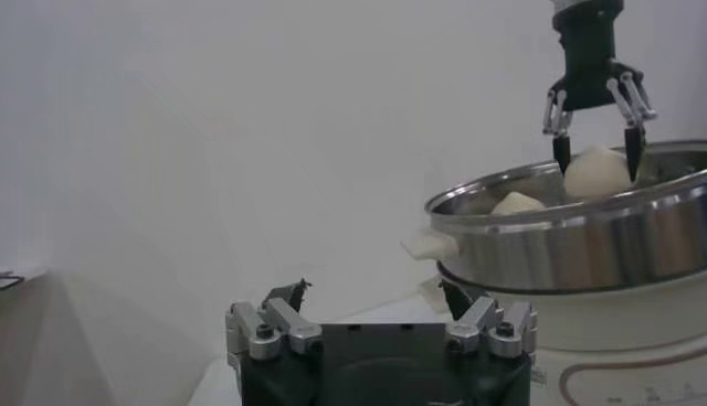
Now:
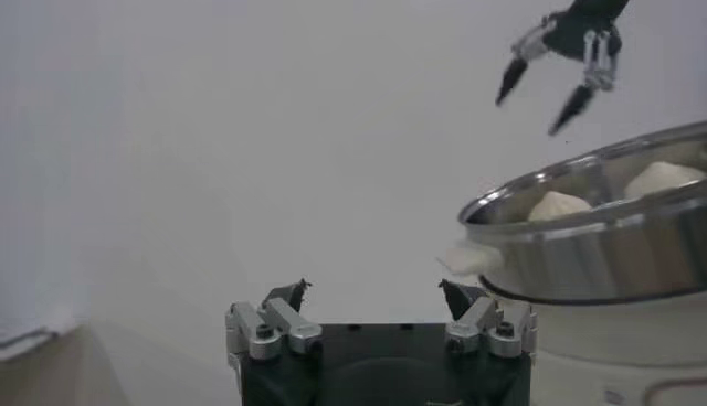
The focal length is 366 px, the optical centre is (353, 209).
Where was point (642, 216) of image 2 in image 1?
[583, 219]
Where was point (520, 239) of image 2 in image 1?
[478, 231]
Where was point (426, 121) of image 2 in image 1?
[412, 112]
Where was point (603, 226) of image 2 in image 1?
[550, 225]
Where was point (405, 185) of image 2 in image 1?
[384, 172]
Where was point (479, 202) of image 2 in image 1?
[447, 195]
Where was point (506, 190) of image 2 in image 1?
[472, 186]
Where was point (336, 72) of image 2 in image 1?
[329, 52]
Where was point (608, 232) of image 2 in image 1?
[553, 230]
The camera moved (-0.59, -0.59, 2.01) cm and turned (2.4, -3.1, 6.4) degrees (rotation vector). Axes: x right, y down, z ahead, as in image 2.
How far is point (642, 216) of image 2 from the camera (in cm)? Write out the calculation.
Same point in image 1: (583, 219)
Lens distortion: small
Corrected for the turn = (583, 219) rotated by (-2.4, 3.1, -6.4) degrees = (612, 207)
Parallax in x = 612 - 642 = -30 px
Pixels from centre = 612 - 353 = 259 px
Depth = (focal length * move right - pixels from centre * move ahead) / parallax = (366 * (-0.59) - 259 * 2.01) / (-30) = (-215.94 - 520.59) / (-30) = -736.53 / (-30) = 24.6 cm
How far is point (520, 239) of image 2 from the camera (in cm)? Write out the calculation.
Same point in image 1: (478, 231)
Lens distortion: small
Corrected for the turn = (478, 231) rotated by (-2.4, 3.1, -6.4) degrees = (503, 231)
Parallax in x = 503 - 520 = -17 px
Pixels from centre = 503 - 353 = 150 px
Depth = (focal length * move right - pixels from centre * move ahead) / parallax = (366 * (-0.59) - 150 * 2.01) / (-17) = (-215.94 - 301.5) / (-17) = -517.44 / (-17) = 30.4 cm
